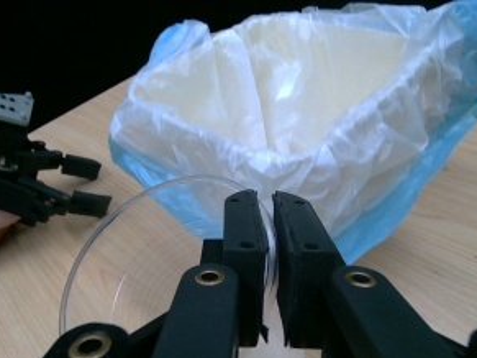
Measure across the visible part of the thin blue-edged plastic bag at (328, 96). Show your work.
Real size ≈ 23.4 cm
Opposite edges: (162, 33), (455, 145)
Size in pixels = √((455 − 162)² + (145 − 33)²) = 314 px
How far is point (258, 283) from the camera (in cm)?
7.8
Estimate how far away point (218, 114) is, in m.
0.300
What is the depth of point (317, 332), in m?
0.081
